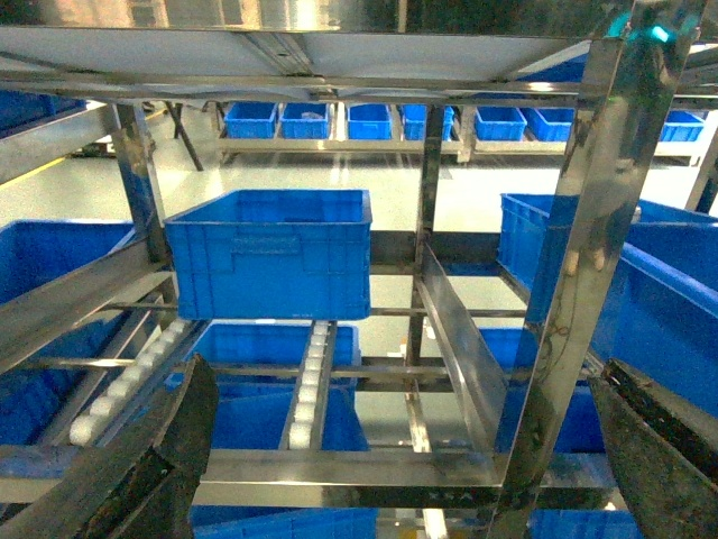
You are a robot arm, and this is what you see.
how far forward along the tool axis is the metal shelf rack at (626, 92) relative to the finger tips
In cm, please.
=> 19
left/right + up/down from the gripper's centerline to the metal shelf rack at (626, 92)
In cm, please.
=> 14 to the right / 3 up
